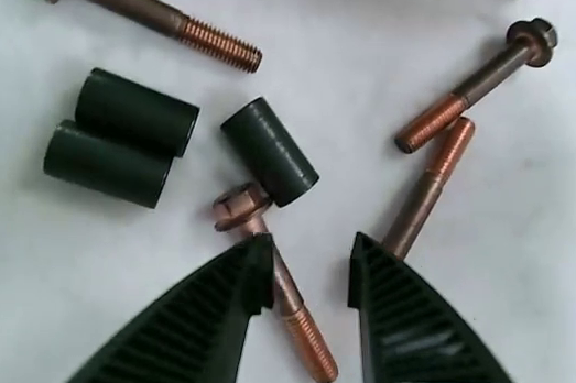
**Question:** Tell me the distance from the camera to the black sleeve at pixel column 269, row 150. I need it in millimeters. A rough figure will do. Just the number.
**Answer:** 163

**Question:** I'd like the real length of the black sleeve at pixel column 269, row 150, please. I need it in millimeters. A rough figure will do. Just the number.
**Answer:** 34

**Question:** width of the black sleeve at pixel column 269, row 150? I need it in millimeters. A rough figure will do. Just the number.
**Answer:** 18

